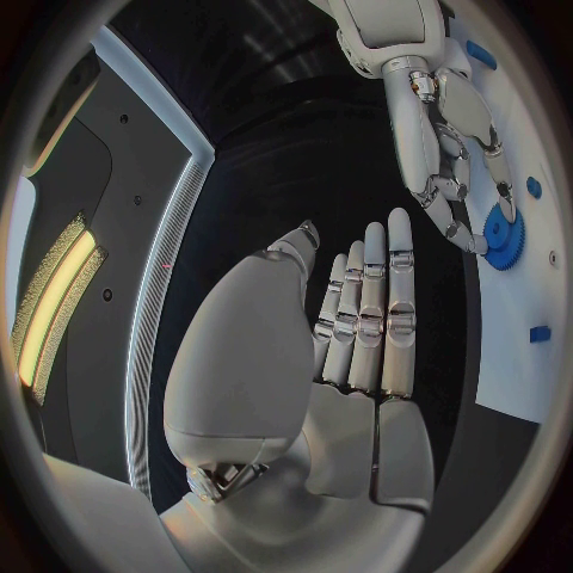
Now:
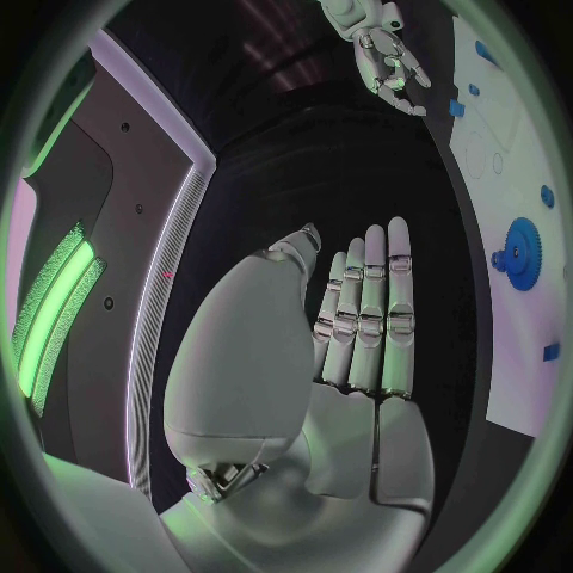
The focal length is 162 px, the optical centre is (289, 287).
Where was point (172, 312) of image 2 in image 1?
[171, 302]
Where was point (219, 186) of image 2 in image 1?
[217, 177]
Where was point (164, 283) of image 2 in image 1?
[162, 273]
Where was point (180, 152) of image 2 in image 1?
[179, 143]
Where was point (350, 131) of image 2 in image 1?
[349, 125]
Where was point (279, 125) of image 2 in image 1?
[279, 118]
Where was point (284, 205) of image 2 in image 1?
[282, 197]
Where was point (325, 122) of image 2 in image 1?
[324, 115]
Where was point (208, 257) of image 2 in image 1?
[206, 247]
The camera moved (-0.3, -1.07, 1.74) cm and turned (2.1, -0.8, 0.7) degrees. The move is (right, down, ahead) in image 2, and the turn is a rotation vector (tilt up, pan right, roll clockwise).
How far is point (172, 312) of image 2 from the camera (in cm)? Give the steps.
Same point in image 1: (171, 302)
Lens distortion: too large to triangulate
Estimated depth ≈ 117.4 cm
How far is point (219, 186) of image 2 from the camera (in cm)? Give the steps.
Same point in image 1: (217, 177)
Lens distortion: too large to triangulate
Estimated depth ≈ 123.3 cm
